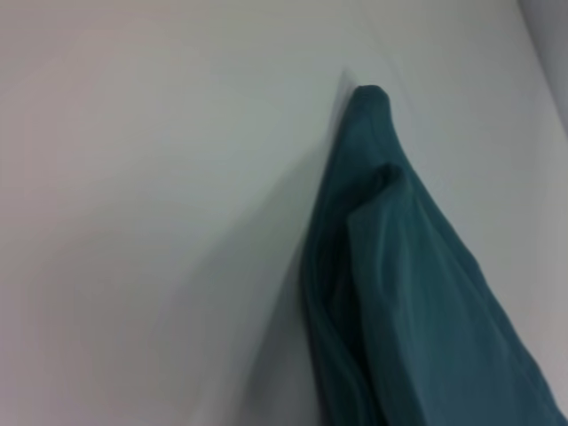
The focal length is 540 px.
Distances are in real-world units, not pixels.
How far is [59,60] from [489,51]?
550mm

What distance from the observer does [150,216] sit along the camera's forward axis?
176 millimetres

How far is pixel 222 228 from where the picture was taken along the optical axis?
7.95 inches

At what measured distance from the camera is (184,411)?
17.0 centimetres

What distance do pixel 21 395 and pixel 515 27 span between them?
79.3 cm

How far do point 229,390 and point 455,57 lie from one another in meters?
0.411

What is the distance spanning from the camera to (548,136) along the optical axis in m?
0.786

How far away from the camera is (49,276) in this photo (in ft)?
0.476

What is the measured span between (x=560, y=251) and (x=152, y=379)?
0.661m

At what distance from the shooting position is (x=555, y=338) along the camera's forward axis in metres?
0.580

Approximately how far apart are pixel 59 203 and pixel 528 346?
460 mm

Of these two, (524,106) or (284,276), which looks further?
(524,106)

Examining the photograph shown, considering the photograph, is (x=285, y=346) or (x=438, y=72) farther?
(x=438, y=72)

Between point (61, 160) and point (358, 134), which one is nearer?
point (61, 160)

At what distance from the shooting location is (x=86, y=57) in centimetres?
16.9

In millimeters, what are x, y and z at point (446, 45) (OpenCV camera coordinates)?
(149, -151, 480)

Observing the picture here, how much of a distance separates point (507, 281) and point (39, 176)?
43.4 centimetres

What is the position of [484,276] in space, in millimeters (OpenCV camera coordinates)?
(163, 47, 430)

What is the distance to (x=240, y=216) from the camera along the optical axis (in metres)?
0.211

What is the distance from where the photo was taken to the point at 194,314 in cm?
18.2

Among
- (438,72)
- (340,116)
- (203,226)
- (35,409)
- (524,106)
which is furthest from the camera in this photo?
(524,106)

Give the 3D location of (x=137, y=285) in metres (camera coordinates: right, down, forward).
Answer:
(-0.043, 0.021, 0.166)

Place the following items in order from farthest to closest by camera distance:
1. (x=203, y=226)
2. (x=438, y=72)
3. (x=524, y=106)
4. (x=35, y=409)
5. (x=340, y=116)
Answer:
(x=524, y=106) → (x=438, y=72) → (x=340, y=116) → (x=203, y=226) → (x=35, y=409)
